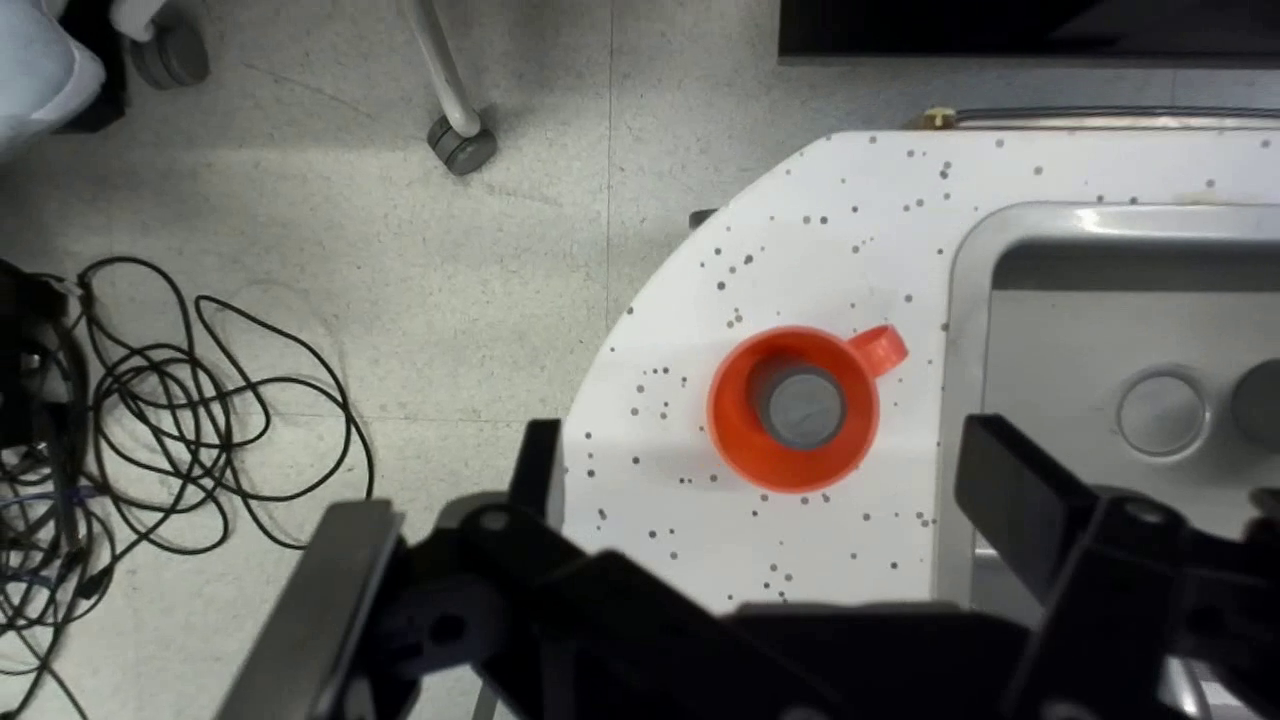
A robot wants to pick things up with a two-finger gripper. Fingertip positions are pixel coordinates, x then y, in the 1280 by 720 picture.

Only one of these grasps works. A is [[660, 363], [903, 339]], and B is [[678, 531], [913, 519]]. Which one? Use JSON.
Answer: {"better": "A", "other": "misses"}

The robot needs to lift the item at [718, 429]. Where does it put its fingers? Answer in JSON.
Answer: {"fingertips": [[696, 456], [878, 339]]}

